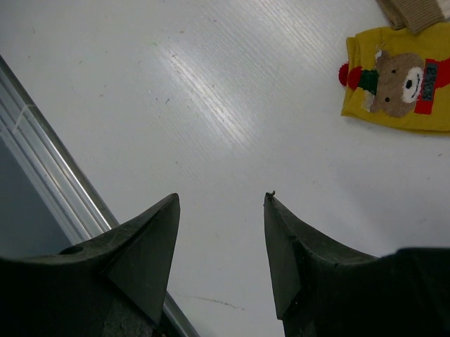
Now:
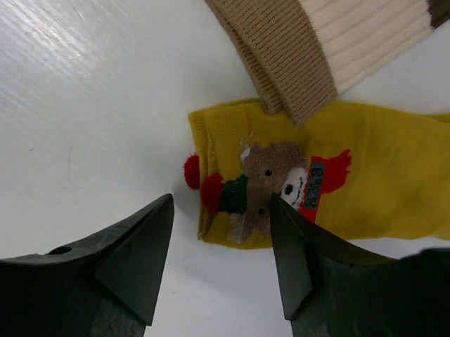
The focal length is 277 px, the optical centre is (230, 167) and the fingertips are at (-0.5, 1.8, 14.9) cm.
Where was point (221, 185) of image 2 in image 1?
[360, 72]
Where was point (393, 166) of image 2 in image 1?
out of view
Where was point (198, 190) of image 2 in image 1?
[346, 84]
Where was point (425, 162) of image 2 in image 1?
out of view
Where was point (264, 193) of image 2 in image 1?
[389, 86]
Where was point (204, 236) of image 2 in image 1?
[345, 107]
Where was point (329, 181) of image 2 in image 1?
[441, 78]
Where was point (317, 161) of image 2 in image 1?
[430, 63]
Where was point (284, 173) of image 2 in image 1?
[405, 72]
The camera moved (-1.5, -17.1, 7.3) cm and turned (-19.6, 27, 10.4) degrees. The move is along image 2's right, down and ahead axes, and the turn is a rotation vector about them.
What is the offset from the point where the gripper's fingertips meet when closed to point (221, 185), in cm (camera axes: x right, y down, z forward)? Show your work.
Match in image 1: (360, 72)
Lens distortion: small
Without the rotation = (360, 72) rotated by (19.6, -27, -10.4) degrees = (202, -52)
Parallax in y = -52 − 185 = -237 px
Pixels from centre = -52 − 167 = -219 px
Depth = (focal length × move down − pixels from centre × move ahead) / parallax = (277 × (-17.1) − (-219) × 7.3) / (-237) = (-4736.7 − (-1598.7)) / (-237) = -3138 / (-237) = 13.2 cm
Right of the camera = (x − centre x) × depth / focal length = (221 − 230) × 13.2 / 277 = -0.4 cm
Down from the camera = (y − centre y) × depth / focal length = (185 − 167) × 13.2 / 277 = 0.9 cm
From the fingertips = (right, down, depth) − fingertips = (-0.4, 0.9, 13.2) − (-0.5, 1.8, 14.9) = (0.1, -0.9, -1.7) cm
Between the fingers? no
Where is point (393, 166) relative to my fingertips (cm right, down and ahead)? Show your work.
Match in image 1: out of view, so can't triangulate
Depth ≈ 14.6 cm
Right of the camera = (x − centre x) × depth / focal length = (393 − 230) × 14.6 / 277 = 8.6 cm
Down from the camera = (y − centre y) × depth / focal length = (166 − 167) × 14.6 / 277 = -0.1 cm
From the fingertips = (right, down, depth) − fingertips = (8.6, -0.1, 14.6) − (-0.5, 1.8, 14.9) = (9.1, -1.9, -0.3) cm
Between the fingers? no
